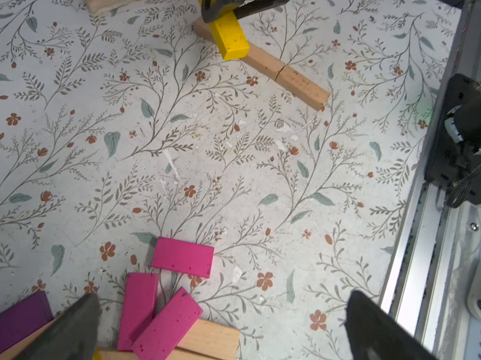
how much to nudge the hand left or right for the purple block
a: 186 mm to the left
b: 186 mm to the right
Answer:
a
In the wrist cam, what up/down offset separates the end effector's pointing axis from the purple block?
a: 138 mm up
b: 138 mm down
Answer:
b
Please report the distance between the lens and the purple block.
a: 116 mm
b: 440 mm
c: 60 mm
d: 226 mm
Answer:
d
